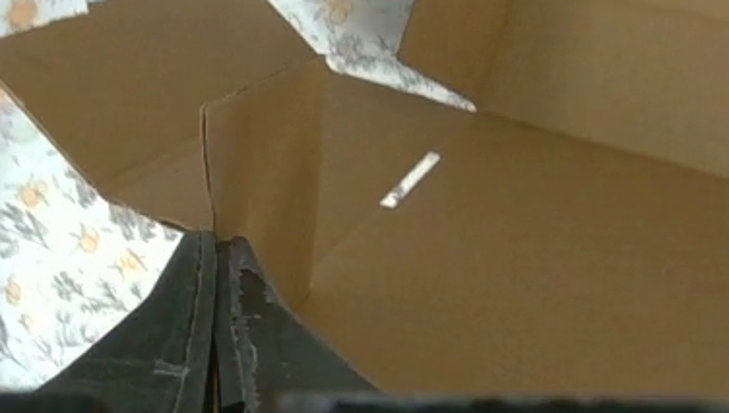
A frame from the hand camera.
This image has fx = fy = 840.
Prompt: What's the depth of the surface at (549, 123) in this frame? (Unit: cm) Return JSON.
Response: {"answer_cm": 37.2}

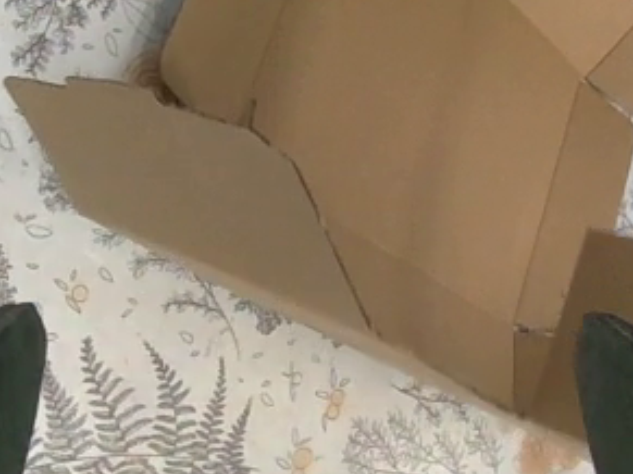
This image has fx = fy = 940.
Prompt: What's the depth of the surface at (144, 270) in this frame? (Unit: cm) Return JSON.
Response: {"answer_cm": 41.2}

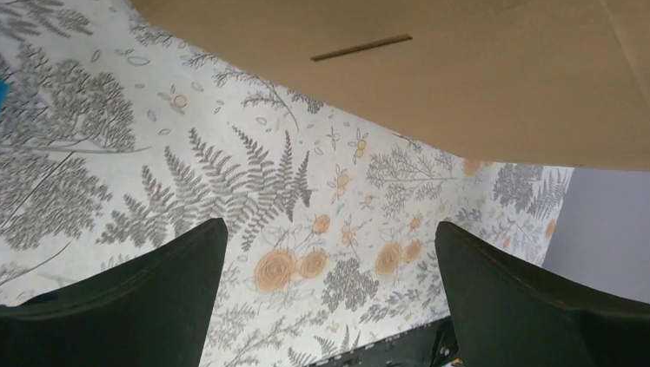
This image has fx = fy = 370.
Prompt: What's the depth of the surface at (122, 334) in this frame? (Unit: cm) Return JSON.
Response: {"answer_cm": 7.9}

